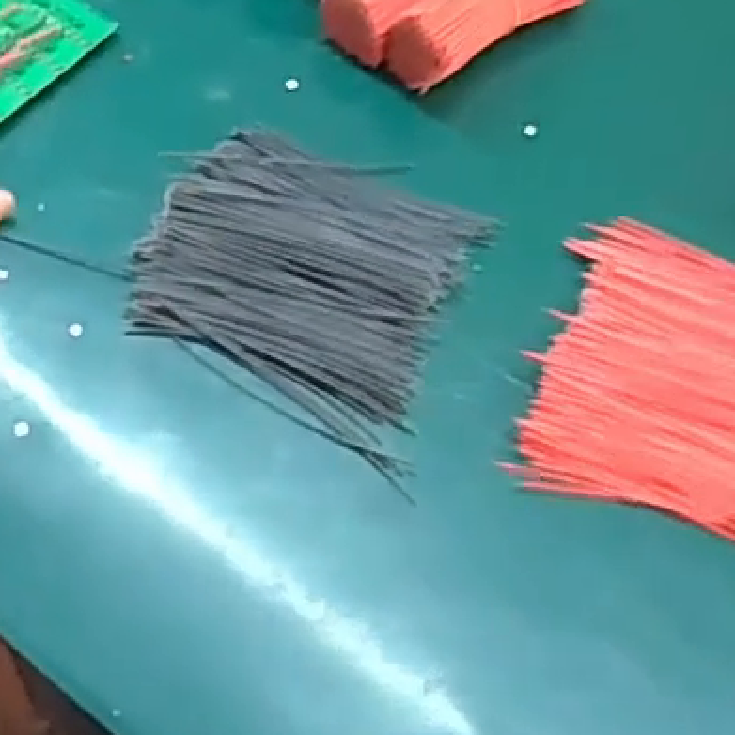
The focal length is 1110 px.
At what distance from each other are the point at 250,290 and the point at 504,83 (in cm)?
17.8

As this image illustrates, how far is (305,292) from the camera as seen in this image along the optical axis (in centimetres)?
45.5

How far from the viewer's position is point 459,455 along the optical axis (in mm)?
444

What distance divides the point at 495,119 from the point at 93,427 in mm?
240

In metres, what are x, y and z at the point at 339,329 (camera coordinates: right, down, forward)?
(-0.012, -0.016, 0.452)

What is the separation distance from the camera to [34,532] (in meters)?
0.402

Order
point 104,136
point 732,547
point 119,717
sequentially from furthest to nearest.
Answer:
point 104,136 → point 732,547 → point 119,717

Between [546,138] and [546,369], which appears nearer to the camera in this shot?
[546,369]

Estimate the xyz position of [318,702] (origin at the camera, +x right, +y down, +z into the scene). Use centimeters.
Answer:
(-1.8, 11.3, 38.8)

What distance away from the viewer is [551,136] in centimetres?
52.7

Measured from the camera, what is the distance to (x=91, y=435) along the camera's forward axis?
426 mm

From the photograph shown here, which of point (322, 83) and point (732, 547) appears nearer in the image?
point (732, 547)

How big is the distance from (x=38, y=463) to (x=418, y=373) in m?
0.153

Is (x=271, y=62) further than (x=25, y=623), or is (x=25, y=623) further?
(x=271, y=62)

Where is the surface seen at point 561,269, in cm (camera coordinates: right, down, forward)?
(8.1, -4.2, 48.4)

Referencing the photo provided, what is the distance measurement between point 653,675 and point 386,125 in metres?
0.257

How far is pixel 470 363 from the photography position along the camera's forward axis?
1.497 ft

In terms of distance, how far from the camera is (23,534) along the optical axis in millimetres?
400

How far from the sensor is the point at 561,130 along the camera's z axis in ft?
1.745

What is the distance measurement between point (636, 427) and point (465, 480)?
0.231 feet

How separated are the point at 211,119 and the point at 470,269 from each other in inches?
5.44

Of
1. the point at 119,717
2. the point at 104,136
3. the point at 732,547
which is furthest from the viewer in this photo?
the point at 104,136

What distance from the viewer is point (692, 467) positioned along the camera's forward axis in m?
0.448
